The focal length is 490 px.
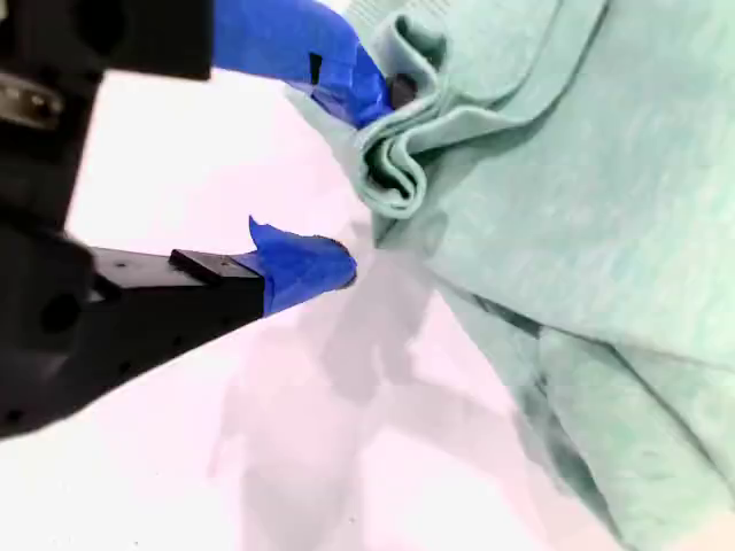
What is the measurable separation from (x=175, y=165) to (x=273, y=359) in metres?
0.131

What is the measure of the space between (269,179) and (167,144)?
0.293 ft

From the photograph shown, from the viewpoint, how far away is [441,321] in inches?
6.17

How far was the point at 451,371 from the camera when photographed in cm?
15.3

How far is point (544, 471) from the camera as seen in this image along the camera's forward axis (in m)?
0.135

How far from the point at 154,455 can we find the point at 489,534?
0.568ft

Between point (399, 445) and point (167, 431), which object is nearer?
point (399, 445)

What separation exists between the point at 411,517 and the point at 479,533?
0.023 metres

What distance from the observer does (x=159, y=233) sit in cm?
26.1

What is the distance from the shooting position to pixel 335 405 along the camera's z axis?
0.179 metres

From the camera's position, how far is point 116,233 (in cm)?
28.7

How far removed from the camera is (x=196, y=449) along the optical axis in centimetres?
22.3

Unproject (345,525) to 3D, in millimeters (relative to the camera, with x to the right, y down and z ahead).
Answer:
(-16, 98, 172)

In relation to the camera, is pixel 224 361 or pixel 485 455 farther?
pixel 224 361

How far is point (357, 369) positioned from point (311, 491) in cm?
5.3

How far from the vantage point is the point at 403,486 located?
6.33 inches

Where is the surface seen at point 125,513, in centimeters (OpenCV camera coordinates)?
(-13.1, 13.4, 24.9)

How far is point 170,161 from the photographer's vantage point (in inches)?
10.33

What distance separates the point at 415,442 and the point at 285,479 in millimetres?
63

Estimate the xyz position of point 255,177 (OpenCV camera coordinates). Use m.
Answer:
(-0.061, -0.043, 0.220)

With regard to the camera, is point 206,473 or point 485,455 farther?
point 206,473
